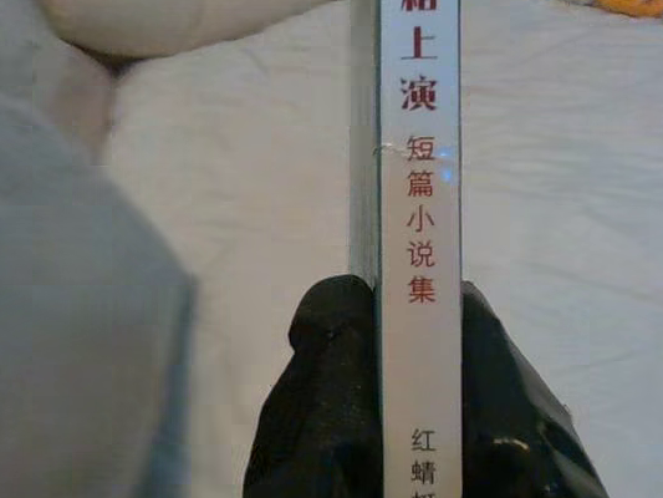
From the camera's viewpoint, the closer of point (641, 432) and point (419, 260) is point (419, 260).
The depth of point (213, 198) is 0.526 meters.
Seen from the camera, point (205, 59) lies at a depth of 0.876 meters.
